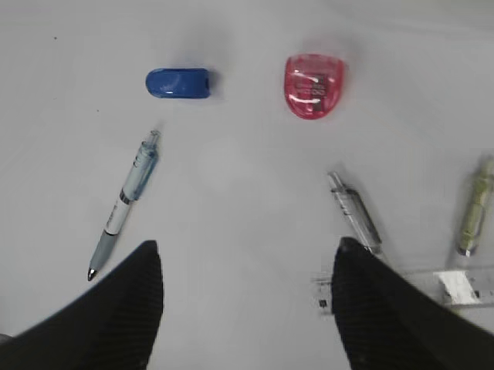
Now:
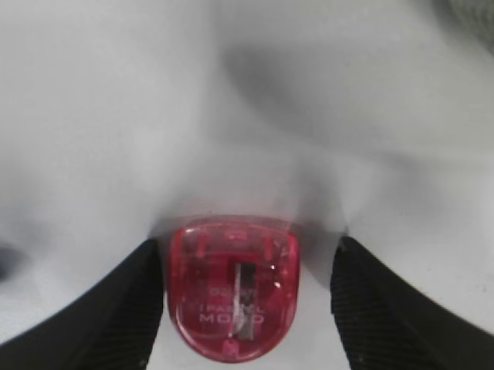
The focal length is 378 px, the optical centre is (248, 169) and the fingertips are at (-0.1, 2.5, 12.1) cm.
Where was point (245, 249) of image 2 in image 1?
[319, 64]
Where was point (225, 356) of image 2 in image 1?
[306, 115]
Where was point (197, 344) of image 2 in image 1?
[294, 105]
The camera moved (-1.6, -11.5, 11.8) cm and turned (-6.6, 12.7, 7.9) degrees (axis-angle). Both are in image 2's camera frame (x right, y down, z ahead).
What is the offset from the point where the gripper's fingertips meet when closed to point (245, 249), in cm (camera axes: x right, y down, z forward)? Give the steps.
In image 1: (319, 64)
Lens distortion: small
Corrected for the turn = (319, 64) rotated by (6.6, -12.7, -7.9) degrees = (217, 14)
Disparity in y = 14 - 249 = -235 px
Pixels from centre = 14 - 169 = -155 px
Depth = (focal length * move down - pixels from centre * move ahead) / disparity = (378 * (-11.5) - (-155) * 11.8) / (-235) = (-4347 - (-1829)) / (-235) = -2518 / (-235) = 10.7 cm
Right of the camera = (x - centre x) * depth / focal length = (245 - 248) * 10.7 / 378 = -0.1 cm
Down from the camera = (y - centre y) * depth / focal length = (249 - 169) * 10.7 / 378 = 2.3 cm
From the fingertips = (right, down, depth) - fingertips = (-0.1, 2.3, 10.7) - (-0.1, 2.5, 12.1) = (0.0, -0.2, -1.4) cm
Would closing now pinch that exact spot? yes
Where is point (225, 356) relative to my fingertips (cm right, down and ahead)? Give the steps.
In image 1: (306, 115)
Lens distortion: small
Corrected for the turn = (306, 115) rotated by (6.6, -12.7, -7.9) degrees = (211, 68)
Disparity in y = 68 - 356 = -288 px
Pixels from centre = 68 - 169 = -101 px
Depth = (focal length * move down - pixels from centre * move ahead) / disparity = (378 * (-11.5) - (-101) * 11.8) / (-288) = (-4347 - (-1191.8)) / (-288) = -3155.2 / (-288) = 11.0 cm
Right of the camera = (x - centre x) * depth / focal length = (225 - 248) * 11.0 / 378 = -0.7 cm
Down from the camera = (y - centre y) * depth / focal length = (356 - 169) * 11.0 / 378 = 5.4 cm
From the fingertips = (right, down, depth) - fingertips = (-0.7, 5.4, 11.0) - (-0.1, 2.5, 12.1) = (-0.6, 2.9, -1.1) cm
Would closing now pinch that exact spot? no
